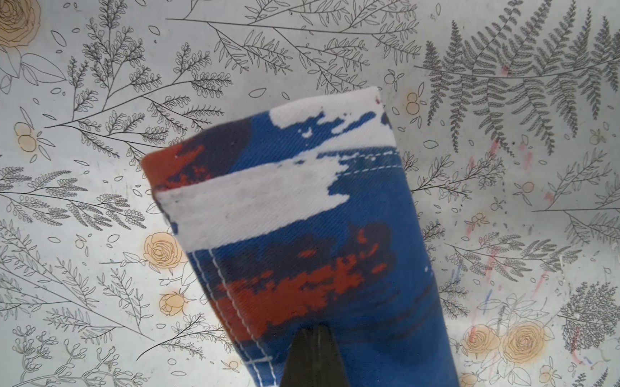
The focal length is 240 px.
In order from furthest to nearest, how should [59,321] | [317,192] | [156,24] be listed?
[59,321]
[156,24]
[317,192]

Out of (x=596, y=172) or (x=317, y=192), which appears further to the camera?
(x=596, y=172)

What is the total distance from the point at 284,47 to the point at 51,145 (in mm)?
161

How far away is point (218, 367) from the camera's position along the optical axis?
7.54 inches

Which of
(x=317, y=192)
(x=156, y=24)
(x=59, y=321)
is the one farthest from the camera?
(x=59, y=321)

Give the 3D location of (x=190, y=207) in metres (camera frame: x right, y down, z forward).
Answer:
(-0.040, 0.005, 0.081)

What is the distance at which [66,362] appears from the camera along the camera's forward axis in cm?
18.3

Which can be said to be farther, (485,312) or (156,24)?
(485,312)

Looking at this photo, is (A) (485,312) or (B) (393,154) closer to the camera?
(B) (393,154)

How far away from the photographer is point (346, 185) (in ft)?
0.294

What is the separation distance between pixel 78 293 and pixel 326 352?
0.201m

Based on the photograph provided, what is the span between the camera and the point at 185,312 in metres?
0.182

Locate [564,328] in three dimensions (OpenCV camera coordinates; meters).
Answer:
(0.218, 0.109, 0.205)

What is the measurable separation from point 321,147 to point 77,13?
17.3 cm

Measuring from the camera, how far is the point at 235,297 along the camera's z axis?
8.6 cm

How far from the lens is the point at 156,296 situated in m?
0.178

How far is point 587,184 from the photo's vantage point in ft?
0.598

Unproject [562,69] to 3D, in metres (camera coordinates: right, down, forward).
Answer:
(0.171, -0.079, 0.167)

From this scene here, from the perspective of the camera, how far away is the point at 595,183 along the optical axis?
0.183 meters

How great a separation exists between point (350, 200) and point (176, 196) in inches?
2.36

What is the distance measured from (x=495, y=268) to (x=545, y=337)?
0.275 feet

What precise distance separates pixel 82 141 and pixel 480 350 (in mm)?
335

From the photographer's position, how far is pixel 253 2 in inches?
5.86
